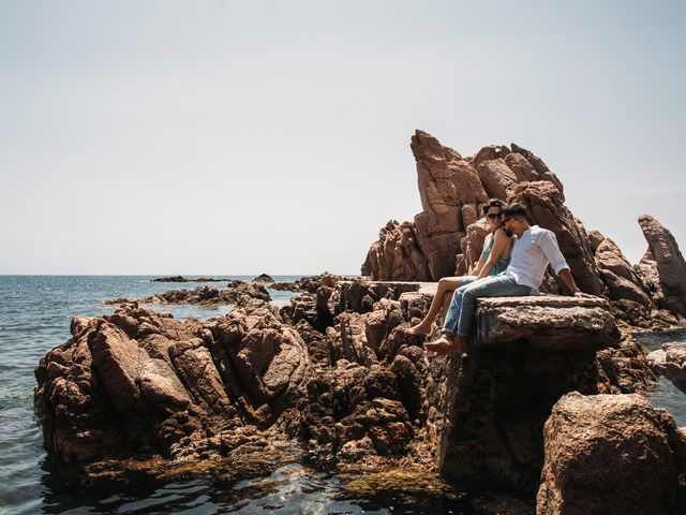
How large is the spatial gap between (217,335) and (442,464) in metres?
7.84

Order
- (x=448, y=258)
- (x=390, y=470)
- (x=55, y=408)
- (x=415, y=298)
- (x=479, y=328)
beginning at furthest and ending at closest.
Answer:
(x=448, y=258) → (x=415, y=298) → (x=55, y=408) → (x=390, y=470) → (x=479, y=328)

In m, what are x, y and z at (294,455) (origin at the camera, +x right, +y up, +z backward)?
(-0.97, -3.95, -11.02)

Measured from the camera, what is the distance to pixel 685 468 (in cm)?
593

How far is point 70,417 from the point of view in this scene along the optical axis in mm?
11852

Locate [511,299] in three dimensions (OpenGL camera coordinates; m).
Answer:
(2.44, -0.61, -7.98)

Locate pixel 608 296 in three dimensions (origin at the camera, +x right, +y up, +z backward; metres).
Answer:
(18.56, -2.74, -38.59)

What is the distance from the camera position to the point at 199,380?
527 inches

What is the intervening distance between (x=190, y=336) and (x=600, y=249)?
37.5 metres

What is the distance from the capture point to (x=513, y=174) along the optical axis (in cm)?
4381

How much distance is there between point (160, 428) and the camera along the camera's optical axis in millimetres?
11797

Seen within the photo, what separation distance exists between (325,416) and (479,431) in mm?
3908

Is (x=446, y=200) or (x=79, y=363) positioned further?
(x=446, y=200)

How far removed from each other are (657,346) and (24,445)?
28.1m

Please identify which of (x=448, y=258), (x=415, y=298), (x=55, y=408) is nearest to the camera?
(x=55, y=408)

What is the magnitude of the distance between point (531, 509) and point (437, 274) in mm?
31779

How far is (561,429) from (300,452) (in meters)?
6.26

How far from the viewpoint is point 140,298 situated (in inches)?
2608

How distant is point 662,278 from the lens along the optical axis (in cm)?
4619

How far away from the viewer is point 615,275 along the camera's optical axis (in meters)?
39.8

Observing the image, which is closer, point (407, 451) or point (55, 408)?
point (407, 451)

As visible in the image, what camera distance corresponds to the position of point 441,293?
9953 mm

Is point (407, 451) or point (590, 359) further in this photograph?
point (407, 451)
